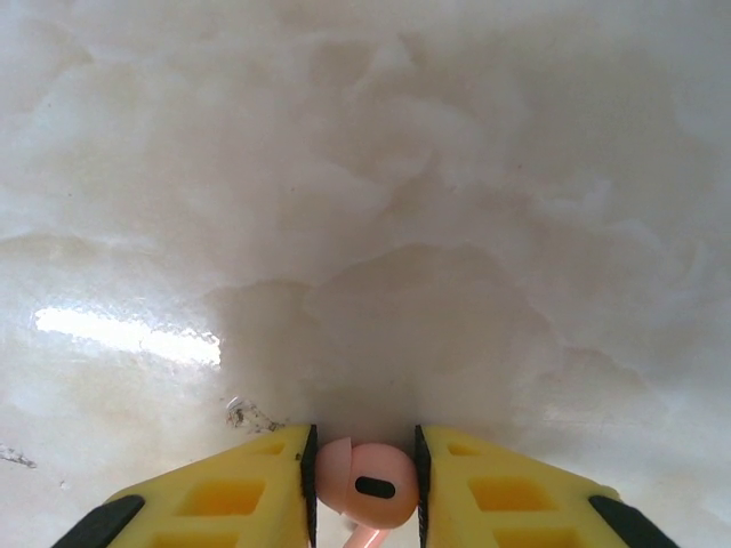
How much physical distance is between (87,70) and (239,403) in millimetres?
63

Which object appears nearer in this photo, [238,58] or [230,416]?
[238,58]

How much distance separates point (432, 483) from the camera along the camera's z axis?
0.238ft

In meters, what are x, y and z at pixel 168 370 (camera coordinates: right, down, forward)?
(-0.038, 0.018, 0.086)

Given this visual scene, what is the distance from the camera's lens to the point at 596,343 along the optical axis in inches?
3.40

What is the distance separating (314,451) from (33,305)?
59 millimetres

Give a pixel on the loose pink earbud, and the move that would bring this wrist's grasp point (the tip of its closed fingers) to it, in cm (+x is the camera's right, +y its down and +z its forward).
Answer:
[366, 485], offset (-0.1, 0.3, -1.1)

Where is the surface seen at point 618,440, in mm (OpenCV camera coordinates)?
(54, 34, 95)

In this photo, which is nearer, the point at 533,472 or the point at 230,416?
the point at 533,472

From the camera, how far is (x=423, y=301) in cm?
8.2

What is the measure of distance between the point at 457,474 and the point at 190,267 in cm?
5.6

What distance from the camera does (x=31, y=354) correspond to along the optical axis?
8.4 cm

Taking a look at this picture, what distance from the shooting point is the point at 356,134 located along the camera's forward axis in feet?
0.237

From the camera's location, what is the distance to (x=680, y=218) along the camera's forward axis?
78 millimetres

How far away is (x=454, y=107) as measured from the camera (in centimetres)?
7.1

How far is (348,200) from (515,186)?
28 mm

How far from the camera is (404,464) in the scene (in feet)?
0.279
